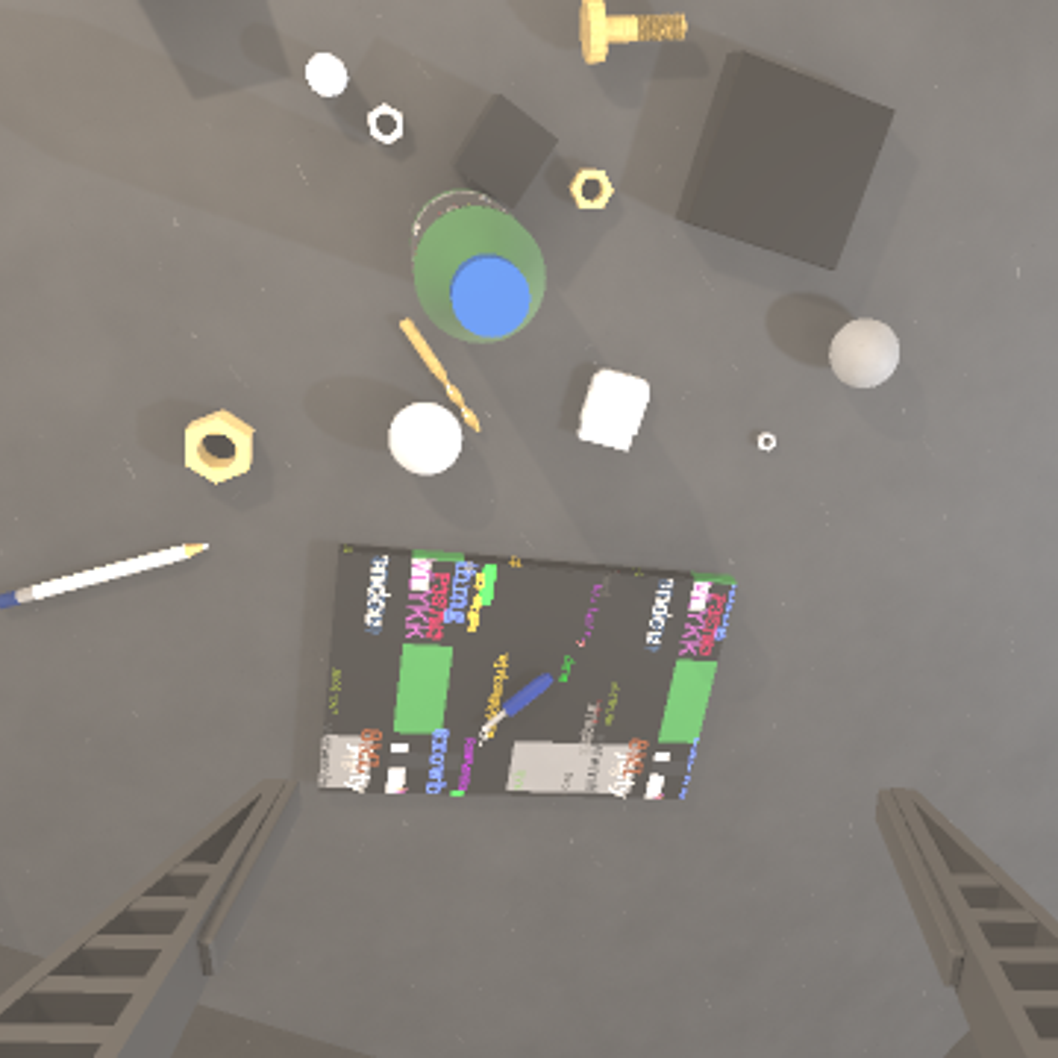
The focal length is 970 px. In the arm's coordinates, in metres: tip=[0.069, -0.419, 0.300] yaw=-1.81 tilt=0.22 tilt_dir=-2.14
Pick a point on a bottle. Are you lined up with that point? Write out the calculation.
Bottle: pixel (480, 280)
Where the gripper would land: (452, 313)
Gap right in the image ≈ 0.010 m
Gap up in the image ≈ 0.017 m
Image right, in the arm's axes = (cos(yaw), sin(yaw)) = (cos(-1.81), sin(-1.81)) = (-0.237, -0.972)
Image up, in the arm's axes = (-sin(yaw), cos(yaw)) = (0.972, -0.237)
Move = gap right × image right + gap up × image up = 0.010 × (-0.237, -0.972) + 0.017 × (0.972, -0.237) = (0.014, -0.014) m
Goal = tip + move = (0.069, -0.419) + (0.014, -0.014) = (0.083, -0.433) m
Distance to move = √(0.014² + (-0.014)²) = 0.01980 m
Lined up (within 0.02 m)? 0.01980 < 0.02, so yes
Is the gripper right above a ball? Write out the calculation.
Ball: pixel (424, 439)
Where the gripper would land: (452, 313)
Gap right in the image ≈ -0.013 m
Gap up in the image ≈ -0.085 m
Image right, in the arm's axes = (cos(yaw), sin(yaw)) = (cos(-1.81), sin(-1.81)) = (-0.237, -0.972)
Image up, in the arm's axes = (-sin(yaw), cos(yaw)) = (0.972, -0.237)
Move = gap right × image right + gap up × image up = -0.013 × (-0.237, -0.972) + (-0.085) × (0.972, -0.237) = (-0.080, 0.033) m
Goal = tip + move = (0.069, -0.419) + (-0.080, 0.033) = (-0.011, -0.386) m
Distance to move = √((-0.080)² + 0.033²) = 0.087 m
Lined up (within 0.02 m)? 0.087 ≥ 0.02, so no
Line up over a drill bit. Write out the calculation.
Drill bit: pixel (439, 371)
Where the gripper would land: (452, 313)
Gap right in the image ≈ -0.003 m
Gap up in the image ≈ -0.057 m
Image right, in the arm's axes = (cos(yaw), sin(yaw)) = (cos(-1.81), sin(-1.81)) = (-0.237, -0.972)
Image up, in the arm's axes = (-sin(yaw), cos(yaw)) = (0.972, -0.237)
Move = gap right × image right + gap up × image up = -0.003 × (-0.237, -0.972) + (-0.057) × (0.972, -0.237) = (-0.055, 0.016) m
Goal = tip + move = (0.069, -0.419) + (-0.055, 0.016) = (0.014, -0.403) m
Distance to move = √((-0.055)² + 0.016²) = 0.057 m
Lined up before the move (within 0.02 m)? 0.057 ≥ 0.02, so no
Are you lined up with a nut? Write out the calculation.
Nut: pixel (377, 130)
Where the gripper would land: (452, 313)
Gap right in the image ≈ -0.027 m
Gap up in the image ≈ 0.067 m
Image right, in the arm's axes = (cos(yaw), sin(yaw)) = (cos(-1.81), sin(-1.81)) = (-0.237, -0.972)
Image up, in the arm's axes = (-sin(yaw), cos(yaw)) = (0.972, -0.237)
Move = gap right × image right + gap up × image up = -0.027 × (-0.237, -0.972) + 0.067 × (0.972, -0.237) = (0.072, 0.010) m
Goal = tip + move = (0.069, -0.419) + (0.072, 0.010) = (0.141, -0.409) m
Distance to move = √(0.072² + 0.010²) = 0.073 m
Lined up (within 0.02 m)? 0.073 ≥ 0.02, so no
